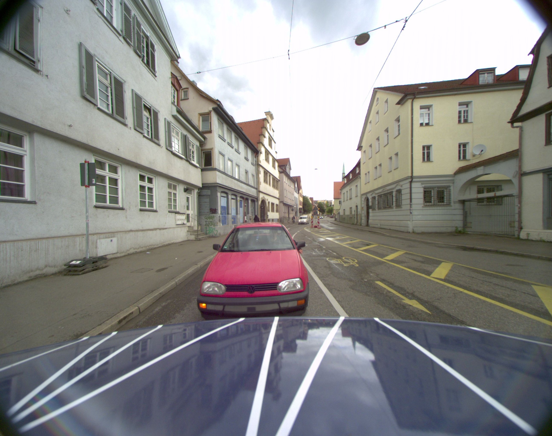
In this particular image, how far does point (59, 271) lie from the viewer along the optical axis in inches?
198

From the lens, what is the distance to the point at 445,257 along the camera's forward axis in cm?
753

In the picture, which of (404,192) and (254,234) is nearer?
(254,234)

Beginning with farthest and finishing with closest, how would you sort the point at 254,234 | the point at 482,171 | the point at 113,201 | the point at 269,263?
the point at 482,171 > the point at 113,201 > the point at 254,234 > the point at 269,263

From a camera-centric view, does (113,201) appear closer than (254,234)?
No

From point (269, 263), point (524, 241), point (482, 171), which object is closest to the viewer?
point (269, 263)

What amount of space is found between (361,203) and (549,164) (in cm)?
1836

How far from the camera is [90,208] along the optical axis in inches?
237

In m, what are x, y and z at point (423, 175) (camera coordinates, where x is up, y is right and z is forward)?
(3.52, 11.53, 15.23)

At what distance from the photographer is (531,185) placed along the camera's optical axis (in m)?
10.1

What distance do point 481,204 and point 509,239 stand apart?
5.48 m

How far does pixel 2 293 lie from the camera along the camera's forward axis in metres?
3.99

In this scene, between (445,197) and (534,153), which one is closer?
(534,153)

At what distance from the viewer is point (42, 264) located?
4.67 m

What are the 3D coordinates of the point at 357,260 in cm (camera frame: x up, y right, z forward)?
(-147, 291, 704)

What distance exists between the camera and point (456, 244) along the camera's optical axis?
10632 mm

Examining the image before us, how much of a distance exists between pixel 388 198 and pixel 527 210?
401 inches

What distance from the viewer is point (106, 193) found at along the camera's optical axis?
6.69m

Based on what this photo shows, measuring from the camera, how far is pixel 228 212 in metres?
16.0

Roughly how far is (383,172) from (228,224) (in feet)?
54.2

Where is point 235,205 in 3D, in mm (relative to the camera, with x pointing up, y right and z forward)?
(1297, -3843, 17728)

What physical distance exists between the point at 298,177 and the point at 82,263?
60.2 m

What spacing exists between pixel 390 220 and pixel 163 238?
1907 centimetres
